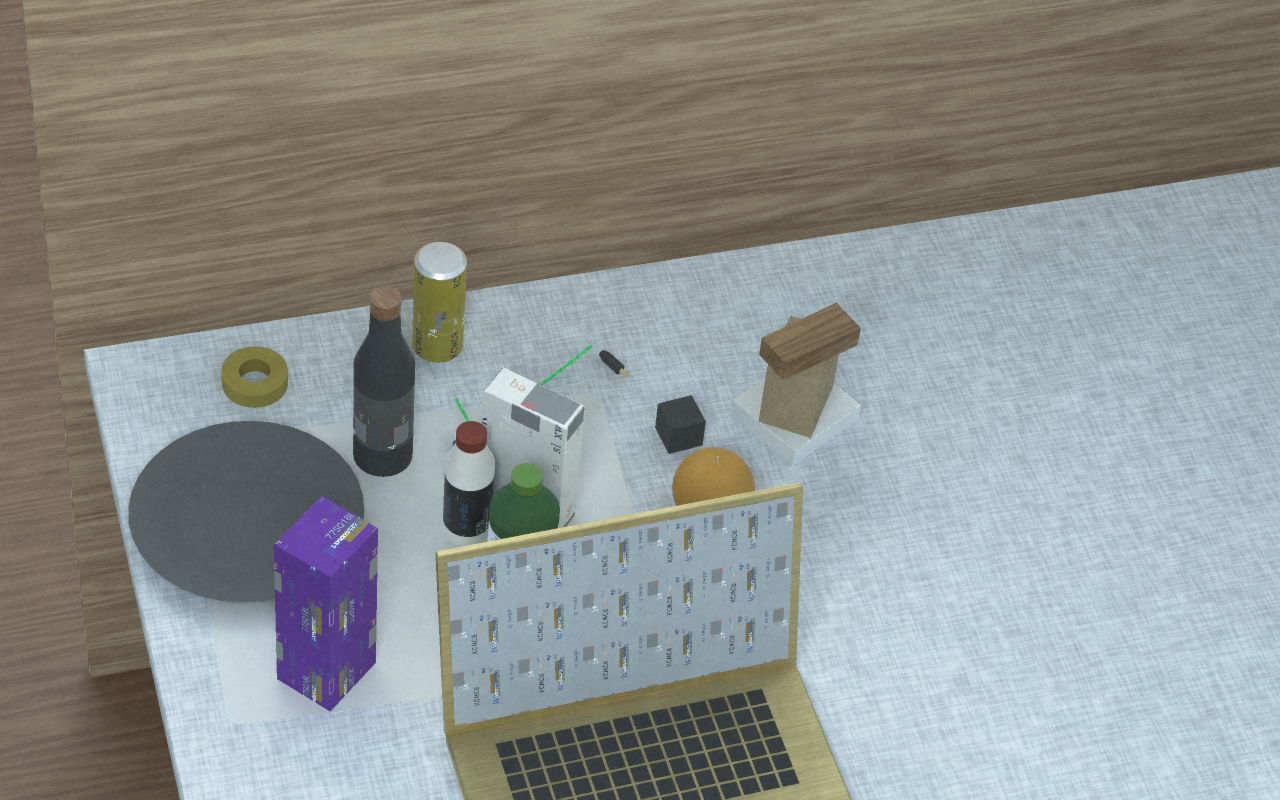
In this picture, how far from the camera is the plate at <232, 504>? Use a full sentence. The plate at <232, 504> lies at roughly 3.06 metres from the camera.
what is distance of the spot at pixel <716, 758> to the camera
Use a full sentence. The scene depth at the spot at pixel <716, 758> is 2.89 metres.
Need depth of the laptop at <634, 659> from the camera. Use a full sentence. Relative to the camera, the laptop at <634, 659> sits at a depth of 2.90 metres.
